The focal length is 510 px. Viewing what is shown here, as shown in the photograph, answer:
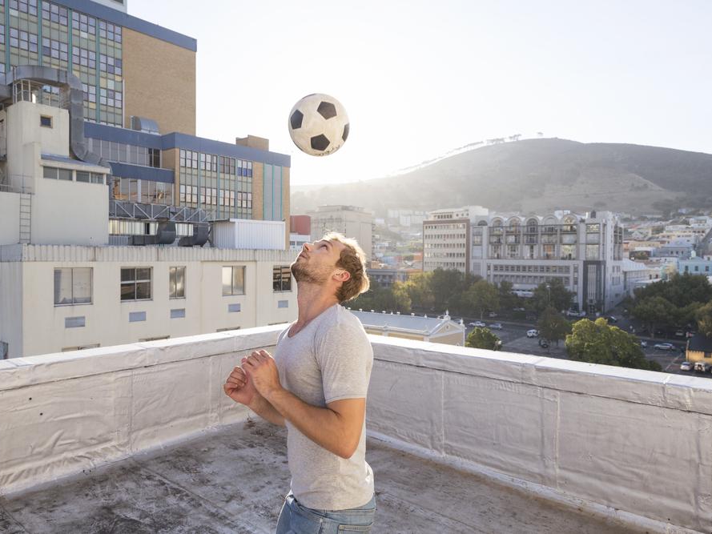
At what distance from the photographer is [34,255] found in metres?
19.5

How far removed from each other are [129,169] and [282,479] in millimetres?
55936

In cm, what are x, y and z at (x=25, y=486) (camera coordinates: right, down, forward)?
(-262, 174, 402)

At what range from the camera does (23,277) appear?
1934 centimetres

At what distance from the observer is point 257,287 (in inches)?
1146

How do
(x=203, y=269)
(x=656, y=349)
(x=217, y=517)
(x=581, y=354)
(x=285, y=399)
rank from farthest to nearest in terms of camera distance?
(x=656, y=349) → (x=581, y=354) → (x=203, y=269) → (x=217, y=517) → (x=285, y=399)

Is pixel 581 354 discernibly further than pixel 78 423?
Yes

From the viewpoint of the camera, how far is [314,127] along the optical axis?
7313 mm

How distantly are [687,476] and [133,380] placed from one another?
4.54 meters

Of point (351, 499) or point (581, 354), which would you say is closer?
point (351, 499)

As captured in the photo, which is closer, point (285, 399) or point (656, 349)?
point (285, 399)

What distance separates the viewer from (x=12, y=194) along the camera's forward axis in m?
24.7

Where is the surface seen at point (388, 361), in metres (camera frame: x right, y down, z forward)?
(0.34, 0.98, 5.34)

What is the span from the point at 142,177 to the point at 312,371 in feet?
190

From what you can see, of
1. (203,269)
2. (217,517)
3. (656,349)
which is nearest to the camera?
(217,517)

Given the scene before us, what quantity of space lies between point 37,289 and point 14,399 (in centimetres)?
1844

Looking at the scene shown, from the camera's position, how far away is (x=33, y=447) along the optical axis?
4.09 meters

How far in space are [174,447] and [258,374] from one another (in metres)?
3.62

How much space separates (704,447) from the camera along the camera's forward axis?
3497mm

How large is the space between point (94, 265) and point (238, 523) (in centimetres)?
2061

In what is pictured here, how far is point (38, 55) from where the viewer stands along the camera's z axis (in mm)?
54756

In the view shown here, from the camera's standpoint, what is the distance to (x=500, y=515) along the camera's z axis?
153 inches

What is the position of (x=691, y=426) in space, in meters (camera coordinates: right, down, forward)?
(2.30, 1.09, 3.54)
